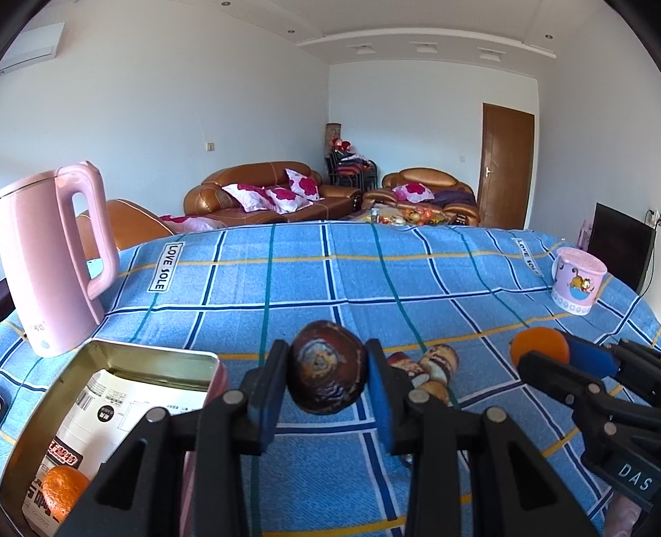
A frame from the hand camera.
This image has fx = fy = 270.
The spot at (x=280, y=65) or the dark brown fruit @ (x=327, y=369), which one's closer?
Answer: the dark brown fruit @ (x=327, y=369)
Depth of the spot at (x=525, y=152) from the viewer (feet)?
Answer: approx. 9.8 ft
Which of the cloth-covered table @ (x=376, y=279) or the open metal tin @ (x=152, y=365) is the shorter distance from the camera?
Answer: the open metal tin
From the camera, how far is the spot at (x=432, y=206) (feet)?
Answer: approx. 9.6 ft
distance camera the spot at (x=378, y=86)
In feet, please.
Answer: approx. 11.8 ft
